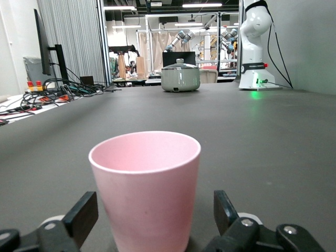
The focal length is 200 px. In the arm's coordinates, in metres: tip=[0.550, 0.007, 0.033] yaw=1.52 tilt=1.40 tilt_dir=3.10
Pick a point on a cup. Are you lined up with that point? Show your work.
Cup: pixel (147, 184)
Where the gripper would land if lowered vertically: (159, 233)
Offset right in the image ≈ 0.002 m
Offset up in the image ≈ -0.049 m (measured in the arm's xy plane; from this camera angle, the point appears above the landing spot)
Image right, in the arm's axes = (cos(yaw), sin(yaw)) = (cos(1.52), sin(1.52)) = (0.051, 0.999)
Image up, in the arm's axes = (-sin(yaw), cos(yaw)) = (-0.999, 0.051)
Move = offset right · image right + offset up · image up = 0.002 · (0.051, 0.999) + (-0.049) · (-0.999, 0.051) = (0.049, -0.001) m
Goal = tip + move = (0.550, 0.007) + (0.049, -0.001) = (0.599, 0.006) m
Length of the move = √(0.049² + (-0.001)²) = 0.049 m
Lined up (within 0.02 m)? 0.049 ≥ 0.02, so no
